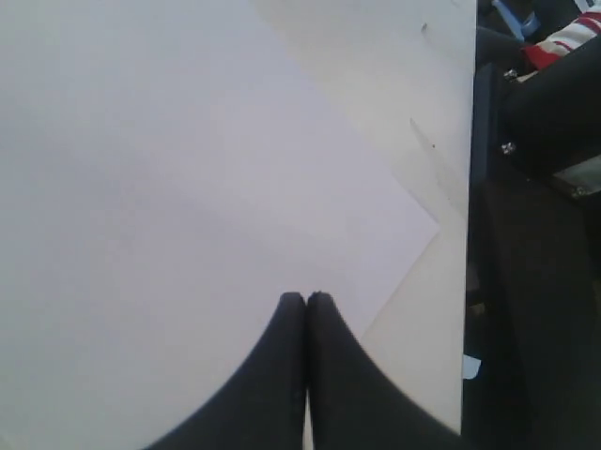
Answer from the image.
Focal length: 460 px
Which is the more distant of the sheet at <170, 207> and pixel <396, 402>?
the sheet at <170, 207>
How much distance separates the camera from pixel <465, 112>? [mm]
320 mm
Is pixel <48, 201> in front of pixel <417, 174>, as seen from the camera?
yes
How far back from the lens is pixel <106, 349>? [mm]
167 mm
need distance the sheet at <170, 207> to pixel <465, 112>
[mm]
218 mm
